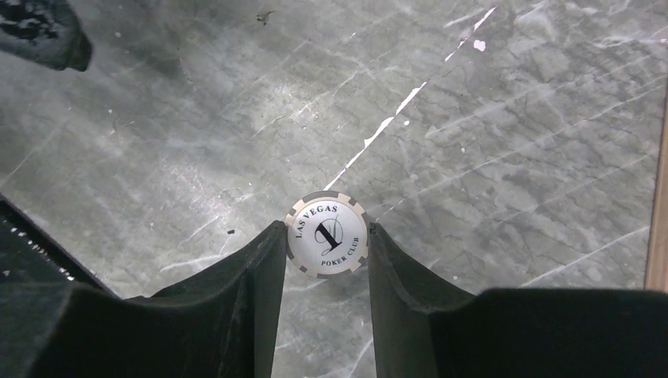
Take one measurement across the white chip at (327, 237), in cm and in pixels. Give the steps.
True size ≈ 4.1 cm
Edges: (327, 190), (327, 278)
Size in pixels = 278 − 190 = 88 px
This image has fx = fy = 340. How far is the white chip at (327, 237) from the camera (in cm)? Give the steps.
Distance = focal length × true size / size in pixels = 340 × 4.1 / 88 = 15.8 cm
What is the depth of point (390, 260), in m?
0.098
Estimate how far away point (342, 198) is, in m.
0.149
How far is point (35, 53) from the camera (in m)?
0.072
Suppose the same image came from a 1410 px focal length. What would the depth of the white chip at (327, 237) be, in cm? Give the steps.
Distance = focal length × true size / size in pixels = 1410 × 4.1 / 88 = 65.7 cm
